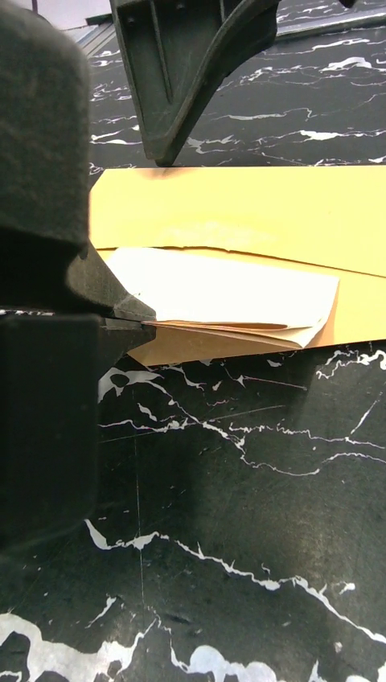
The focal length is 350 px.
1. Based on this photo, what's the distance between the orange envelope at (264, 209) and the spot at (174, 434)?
About 14.6 cm
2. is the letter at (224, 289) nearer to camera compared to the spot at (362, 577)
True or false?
False
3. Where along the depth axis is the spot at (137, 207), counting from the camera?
About 24.0 cm
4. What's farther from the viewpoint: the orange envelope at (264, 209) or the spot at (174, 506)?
The orange envelope at (264, 209)
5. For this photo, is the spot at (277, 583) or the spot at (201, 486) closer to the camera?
The spot at (277, 583)
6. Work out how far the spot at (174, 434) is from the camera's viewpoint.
About 14.3 cm
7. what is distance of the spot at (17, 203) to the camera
About 2.9 cm
